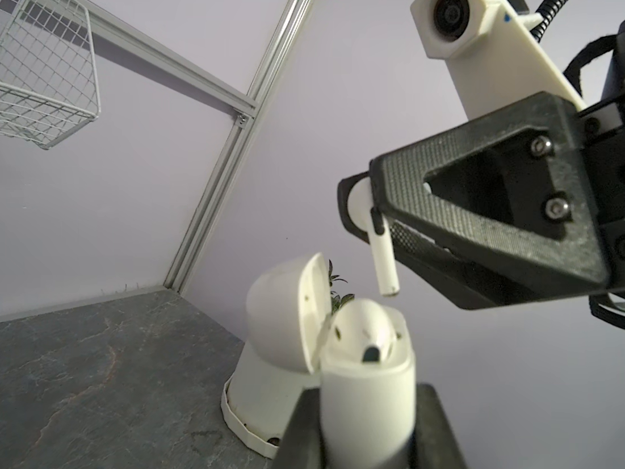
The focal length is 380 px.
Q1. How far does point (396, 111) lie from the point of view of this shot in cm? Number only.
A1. 72.3

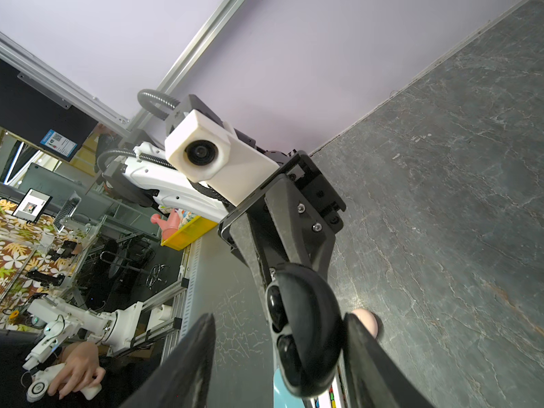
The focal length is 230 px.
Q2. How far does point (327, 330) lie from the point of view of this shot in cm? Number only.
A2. 8.6

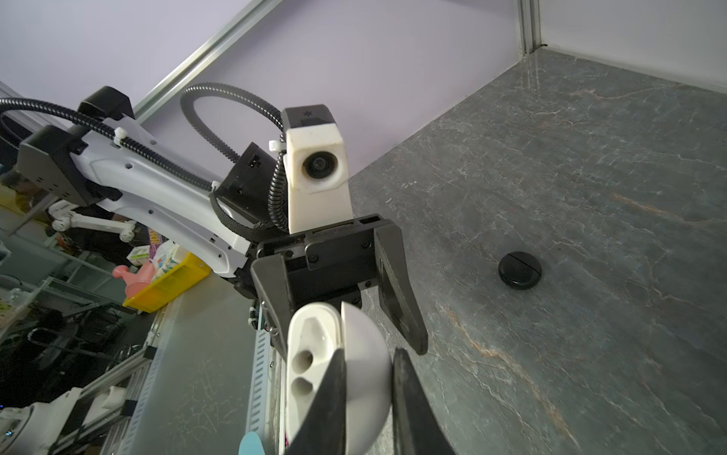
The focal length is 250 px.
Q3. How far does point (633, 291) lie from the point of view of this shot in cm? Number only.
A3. 27.9

